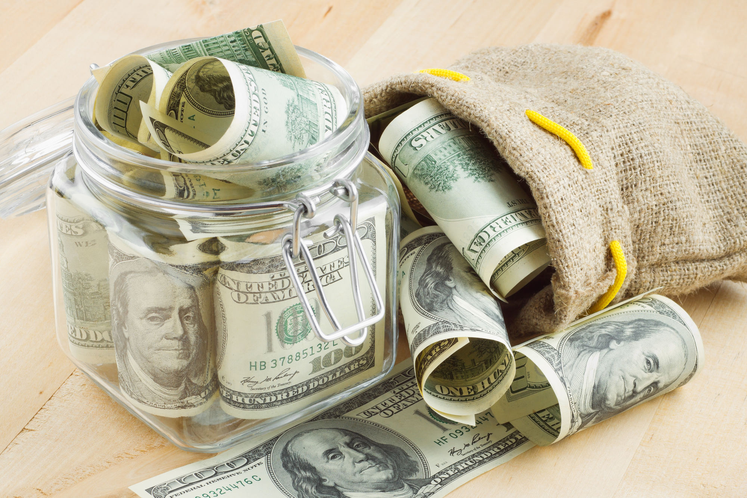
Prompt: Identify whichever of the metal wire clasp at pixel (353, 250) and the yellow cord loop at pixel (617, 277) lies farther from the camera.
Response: Of the metal wire clasp at pixel (353, 250) and the yellow cord loop at pixel (617, 277), the camera is farther from the yellow cord loop.

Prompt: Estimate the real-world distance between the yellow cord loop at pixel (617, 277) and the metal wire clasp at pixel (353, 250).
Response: The Euclidean distance from the yellow cord loop at pixel (617, 277) to the metal wire clasp at pixel (353, 250) measures 5.7 in.

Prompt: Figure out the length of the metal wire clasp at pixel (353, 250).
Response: At its longest, the metal wire clasp at pixel (353, 250) measures roughly 2.4 in.

